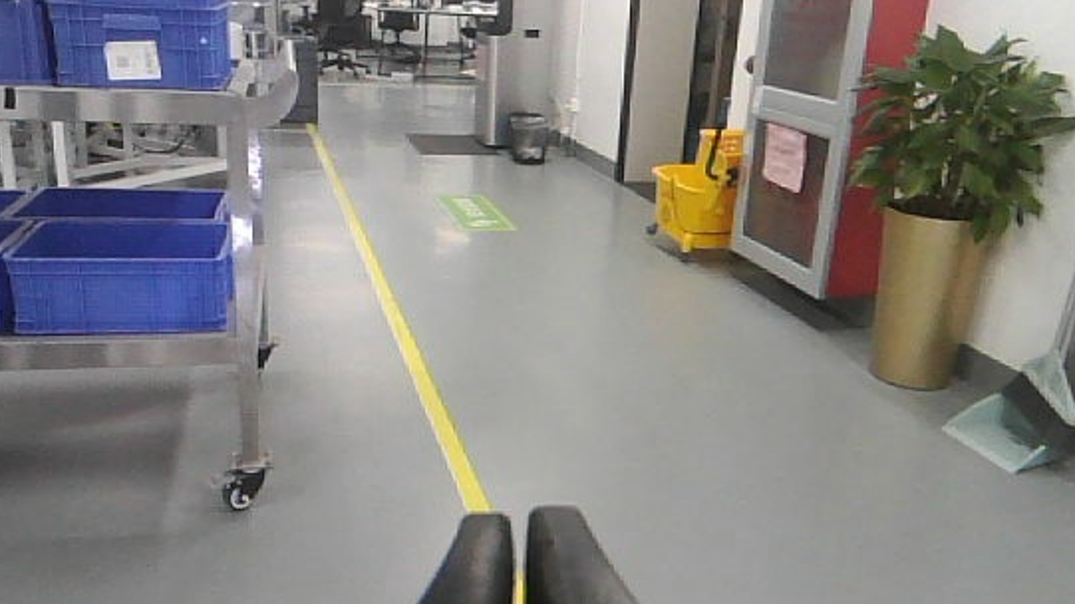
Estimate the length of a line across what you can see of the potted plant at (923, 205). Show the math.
True span ≈ 82.5 cm
Opposite edges: (876, 307), (1002, 37)
Apparent span = √((1002 - 876)² + (307 - 37)²) = 298 px
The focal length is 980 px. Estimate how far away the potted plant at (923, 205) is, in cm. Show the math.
Depth = focal length · true span / apparent span = 980 · 82.5 / 298 = 271.3 cm
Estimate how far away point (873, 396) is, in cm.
289.2
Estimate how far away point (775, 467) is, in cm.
240.9
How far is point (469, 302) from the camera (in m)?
3.44
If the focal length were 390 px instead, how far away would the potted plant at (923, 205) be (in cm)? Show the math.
Depth = focal length · true span / apparent span = 390 · 82.5 / 298 = 108.0 cm
